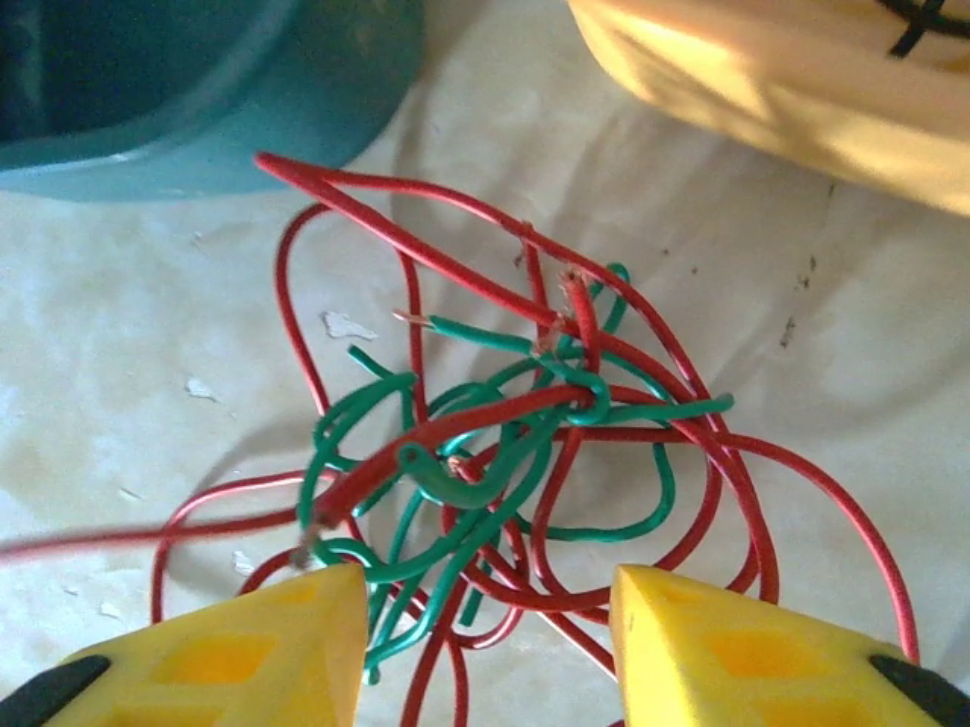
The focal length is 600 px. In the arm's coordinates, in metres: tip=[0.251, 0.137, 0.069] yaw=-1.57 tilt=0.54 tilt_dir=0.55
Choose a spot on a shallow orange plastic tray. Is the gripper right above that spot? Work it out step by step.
Shallow orange plastic tray: at (799, 79)
Going straight down, the gripper lands at: (542, 530)
Offset right in the picture: about 0.044 m
Offset up in the picture: about 0.072 m
Picture right, in the arm's axes = (cos(yaw), sin(yaw)) = (cos(-1.57), sin(-1.57)) = (0.001, -1.000)
Picture up, in the arm's axes = (-sin(yaw), cos(yaw)) = (1.000, 0.001)
Move = offset right * picture right + offset up * picture up = 0.044 * (0.001, -1.000) + 0.072 * (1.000, 0.001) = (0.072, -0.044) m
New position = tip + move = (0.251, 0.137) + (0.072, -0.044) = (0.323, 0.093) m
Distance to move = sqrt(0.072^2 + (-0.044)^2) = 0.084 m
Lined up (within 0.02 m)? 0.084 >= 0.02, so no
